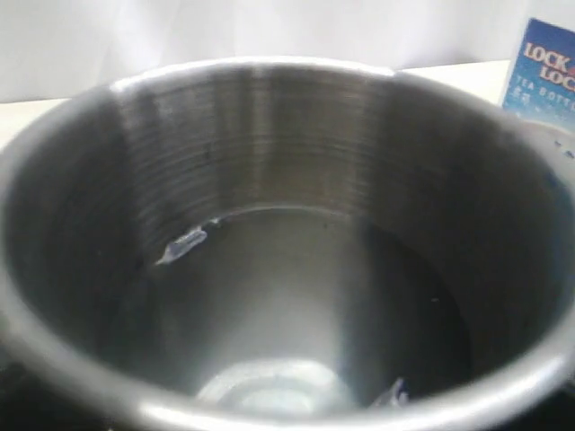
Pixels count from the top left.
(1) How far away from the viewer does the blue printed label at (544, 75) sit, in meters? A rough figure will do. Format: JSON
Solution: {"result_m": 0.16}
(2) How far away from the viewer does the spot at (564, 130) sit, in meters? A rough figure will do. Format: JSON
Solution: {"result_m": 0.16}
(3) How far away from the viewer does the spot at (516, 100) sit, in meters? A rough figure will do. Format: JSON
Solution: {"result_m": 0.17}
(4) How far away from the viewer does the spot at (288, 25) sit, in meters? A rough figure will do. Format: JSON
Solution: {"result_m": 0.39}
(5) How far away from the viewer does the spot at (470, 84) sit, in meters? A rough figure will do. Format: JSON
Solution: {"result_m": 0.41}
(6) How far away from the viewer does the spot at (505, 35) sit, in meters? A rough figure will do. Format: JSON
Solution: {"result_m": 0.45}
